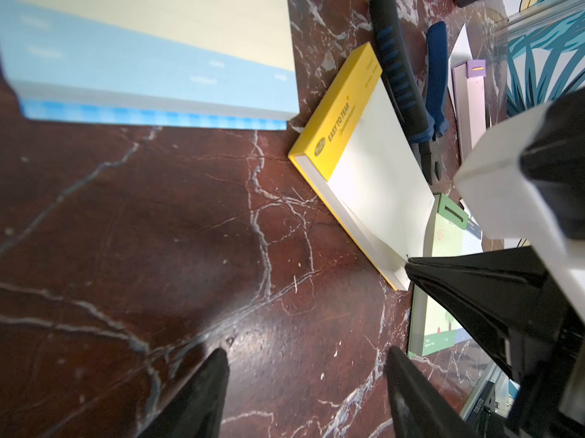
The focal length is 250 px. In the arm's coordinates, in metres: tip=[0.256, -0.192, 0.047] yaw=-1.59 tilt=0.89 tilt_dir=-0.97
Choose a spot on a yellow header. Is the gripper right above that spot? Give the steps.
Yellow header: at (322, 142)
Going straight down, the gripper lands at: (257, 330)
Error right in the picture ≈ 0.030 m
Error up in the picture ≈ 0.089 m
Picture right, in the arm's axes = (cos(yaw), sin(yaw)) = (cos(-1.59), sin(-1.59)) = (-0.019, -1.000)
Picture up, in the arm's axes = (-sin(yaw), cos(yaw)) = (1.000, -0.019)
Move = error right · picture right + error up · picture up = 0.030 · (-0.019, -1.000) + 0.089 · (1.000, -0.019) = (0.088, -0.032) m
Target = tip + move = (0.256, -0.192) + (0.088, -0.032) = (0.344, -0.224) m
Length of the move = √(0.088² + (-0.032)²) = 0.094 m
Lined up (within 0.02 m)? 0.094 ≥ 0.02, so no
